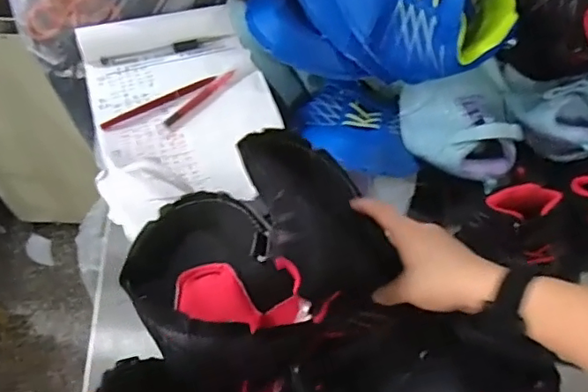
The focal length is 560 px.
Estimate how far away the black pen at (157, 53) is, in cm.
66.3
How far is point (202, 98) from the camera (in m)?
0.624
